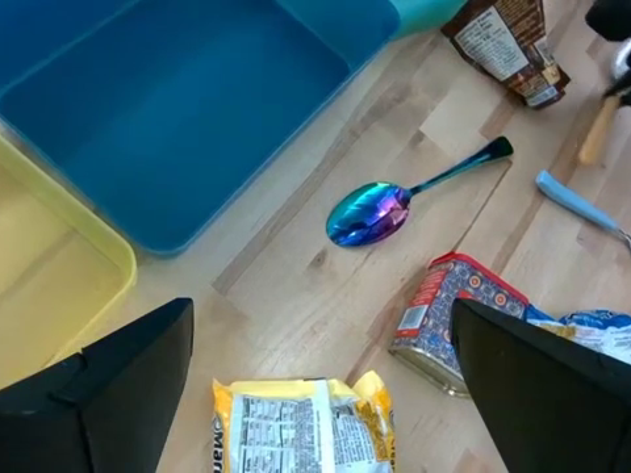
A rope from the camera is just long enough to reach the handle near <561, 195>. Would it reach the packet near <301, 426> too? Return JSON.
Answer: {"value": "yes"}
If the packet near <301, 426> and the handle were packed into a tray keeping their left-to-right order from the photo, which end would the packet near <301, 426> go in, right or left? Return JSON.
Answer: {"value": "left"}
Does the handle fail to be nearer the lens than the packet near <301, 426>? Return JSON.
Answer: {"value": "yes"}
Sliding a ruler held flat across the picture from its bottom edge upward, which of the packet near <301, 426> or the handle does the ruler reach first? Return JSON.
Answer: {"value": "the packet"}
Which side of the handle is its near side to the gripper, right or left, as the camera sees it? Return JSON.
Answer: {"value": "left"}
Suppose the image is a map with north at the top. Is the handle north of the packet near <301, 426>? Return JSON.
Answer: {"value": "yes"}
